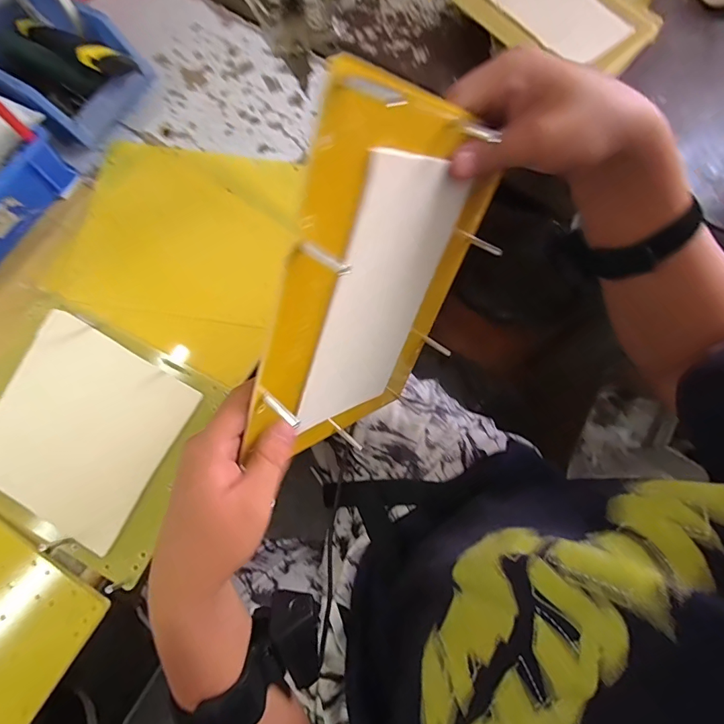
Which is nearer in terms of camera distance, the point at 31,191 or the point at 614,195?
the point at 614,195

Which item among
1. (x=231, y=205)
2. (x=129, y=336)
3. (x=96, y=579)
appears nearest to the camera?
(x=96, y=579)

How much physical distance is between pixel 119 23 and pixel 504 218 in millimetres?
645

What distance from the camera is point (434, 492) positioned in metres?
0.480

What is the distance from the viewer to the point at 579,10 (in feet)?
1.687

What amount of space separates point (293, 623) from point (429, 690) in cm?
10.8

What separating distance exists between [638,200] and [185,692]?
414 mm

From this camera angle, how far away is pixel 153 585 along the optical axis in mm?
243

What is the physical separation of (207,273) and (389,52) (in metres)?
0.366

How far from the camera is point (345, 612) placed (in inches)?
18.03

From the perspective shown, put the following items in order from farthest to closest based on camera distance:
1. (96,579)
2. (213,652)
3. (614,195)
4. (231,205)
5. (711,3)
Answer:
(711,3), (231,205), (96,579), (614,195), (213,652)

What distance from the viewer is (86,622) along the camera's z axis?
1.187 feet

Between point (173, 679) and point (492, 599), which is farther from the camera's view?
point (492, 599)

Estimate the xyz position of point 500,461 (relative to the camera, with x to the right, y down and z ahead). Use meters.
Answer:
(0.156, 0.112, 0.482)

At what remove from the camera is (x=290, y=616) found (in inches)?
11.14

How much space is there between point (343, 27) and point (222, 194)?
28.3 centimetres

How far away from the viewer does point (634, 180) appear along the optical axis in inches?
10.70

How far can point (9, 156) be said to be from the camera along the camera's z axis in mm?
430

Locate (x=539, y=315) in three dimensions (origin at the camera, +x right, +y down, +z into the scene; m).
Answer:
(0.376, -0.098, 0.907)

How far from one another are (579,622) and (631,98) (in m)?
0.300

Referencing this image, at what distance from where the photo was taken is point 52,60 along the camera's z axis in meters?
0.450

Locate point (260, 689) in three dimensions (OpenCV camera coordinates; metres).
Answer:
(-0.066, 0.212, 0.275)

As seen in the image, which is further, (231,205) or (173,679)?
(231,205)
